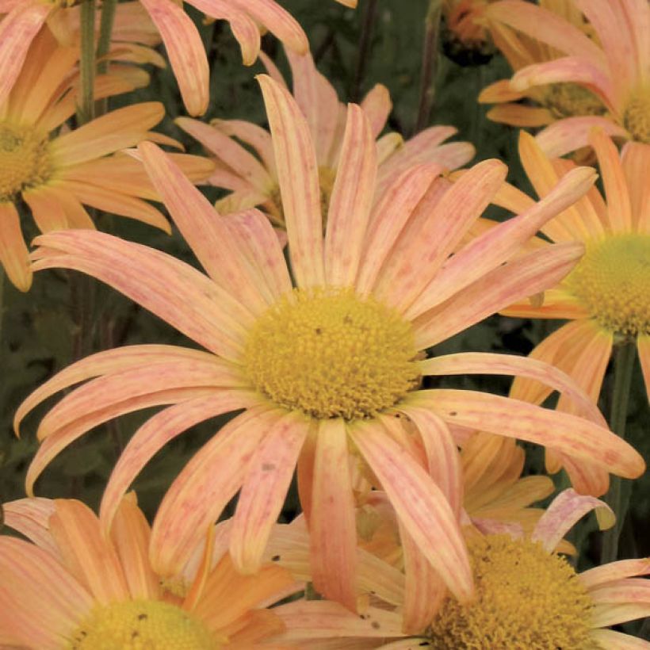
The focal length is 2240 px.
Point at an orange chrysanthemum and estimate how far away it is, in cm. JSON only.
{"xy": [320, 351], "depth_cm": 25.1}
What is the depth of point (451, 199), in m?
0.260
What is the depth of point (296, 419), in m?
0.243
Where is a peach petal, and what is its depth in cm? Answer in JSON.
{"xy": [152, 284], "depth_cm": 25.0}
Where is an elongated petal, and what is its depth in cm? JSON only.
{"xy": [534, 427], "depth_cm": 23.4}
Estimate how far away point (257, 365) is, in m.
0.252
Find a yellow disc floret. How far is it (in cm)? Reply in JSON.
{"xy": [332, 353], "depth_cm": 25.1}
